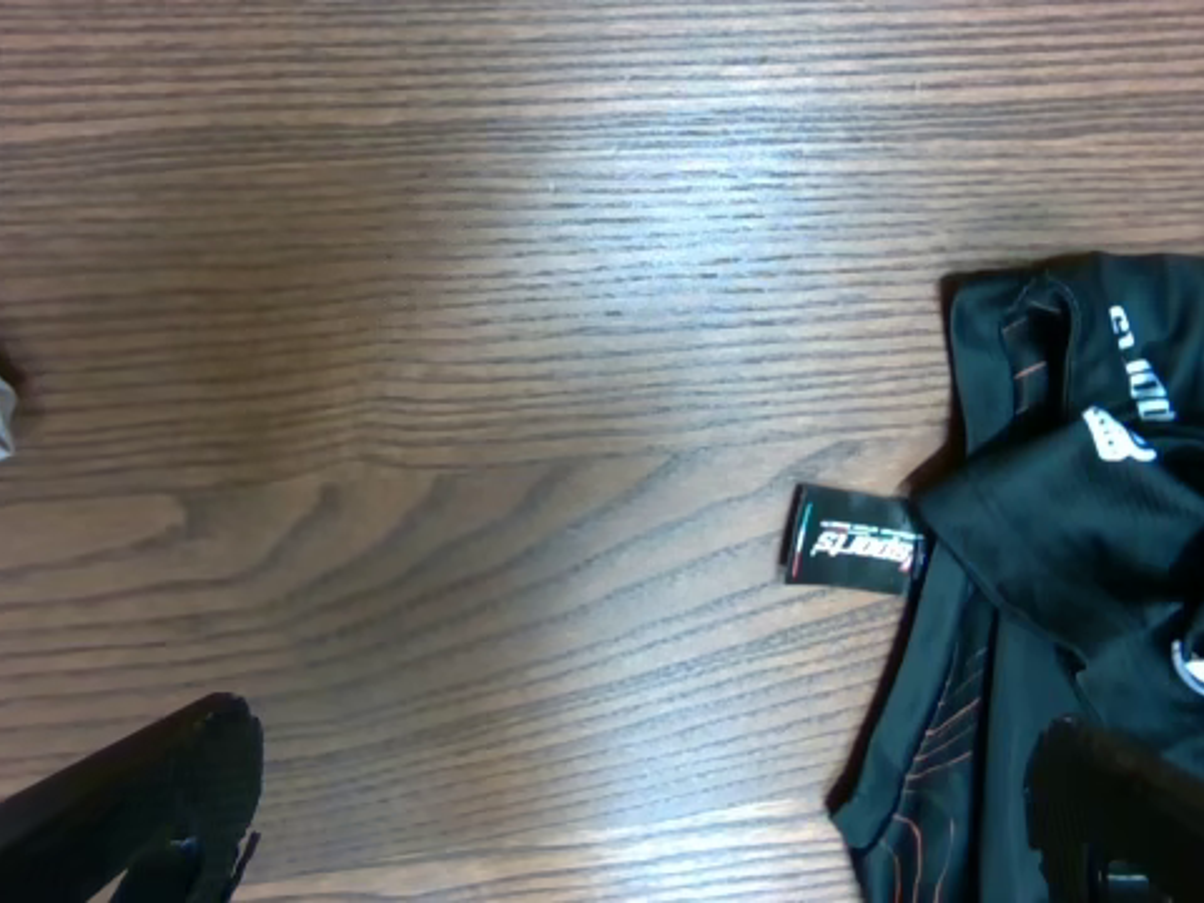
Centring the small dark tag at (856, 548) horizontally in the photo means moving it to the left.
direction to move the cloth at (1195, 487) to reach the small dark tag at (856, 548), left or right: left
